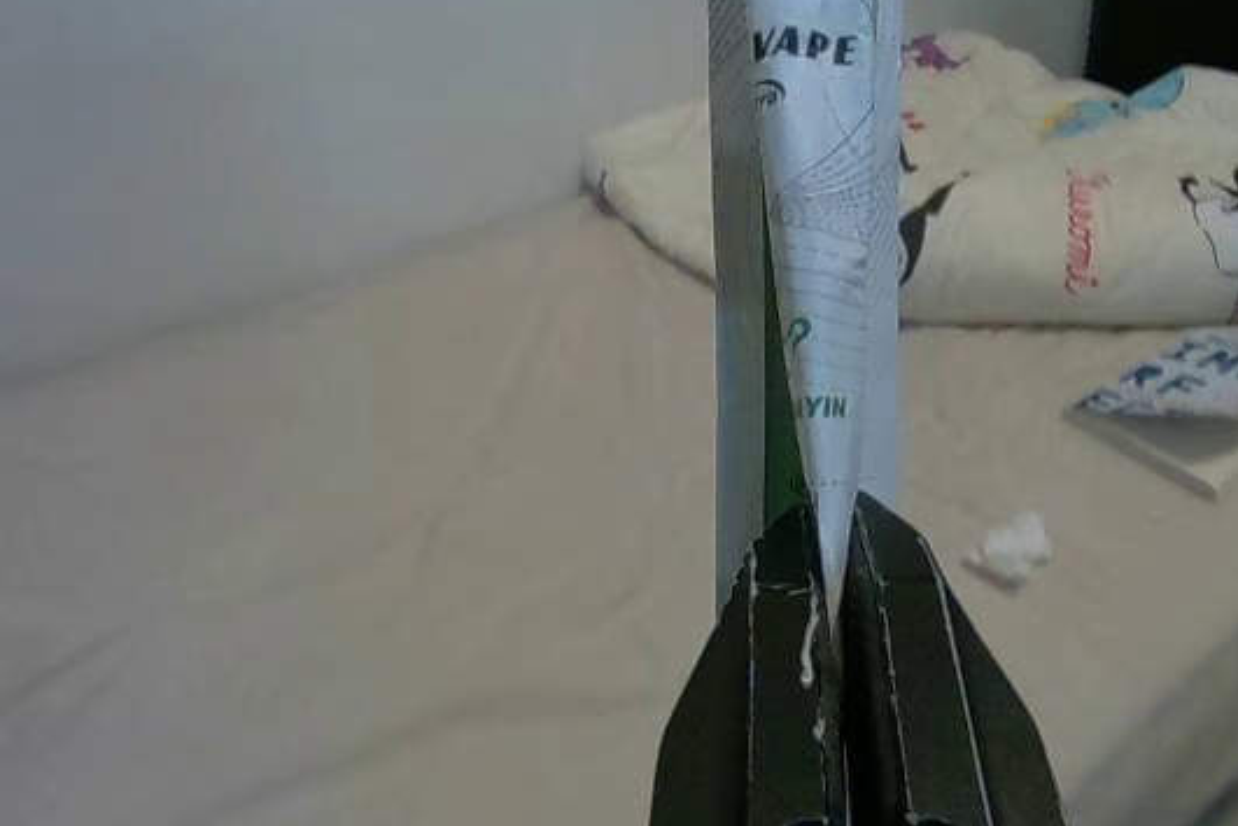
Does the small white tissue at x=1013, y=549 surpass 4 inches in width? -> No.
